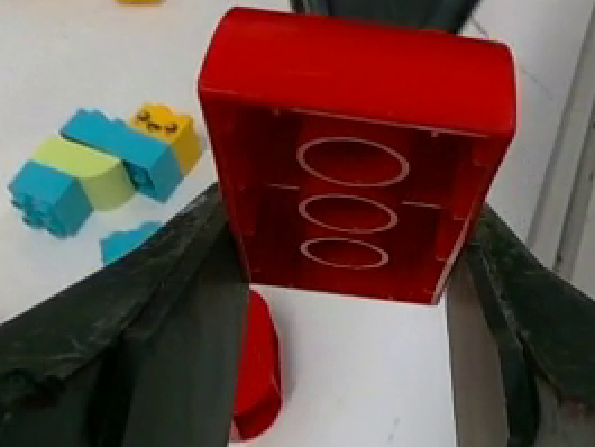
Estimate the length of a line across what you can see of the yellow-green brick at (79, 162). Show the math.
Real size ≈ 5.3 cm
Opposite edges: (49, 138), (127, 199)
Apparent size = √((127 − 49)² + (199 − 138)²) = 99 px
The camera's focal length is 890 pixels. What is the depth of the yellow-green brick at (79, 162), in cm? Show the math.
Depth = focal length × real size / apparent size = 890 × 5.3 / 99 = 47.6 cm
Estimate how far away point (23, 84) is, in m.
0.55
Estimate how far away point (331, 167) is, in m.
0.10
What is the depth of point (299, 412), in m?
0.40
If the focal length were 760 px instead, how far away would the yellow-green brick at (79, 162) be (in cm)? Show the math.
Depth = focal length × real size / apparent size = 760 × 5.3 / 99 = 40.7 cm
